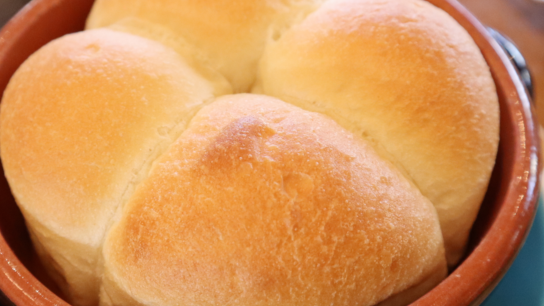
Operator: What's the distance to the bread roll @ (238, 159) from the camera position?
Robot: 17.5 cm
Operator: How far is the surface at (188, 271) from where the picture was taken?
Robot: 17.0 cm
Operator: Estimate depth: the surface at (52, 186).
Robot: 18.3 cm
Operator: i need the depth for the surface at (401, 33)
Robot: 19.3 cm
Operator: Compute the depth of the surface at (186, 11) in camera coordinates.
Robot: 20.5 cm
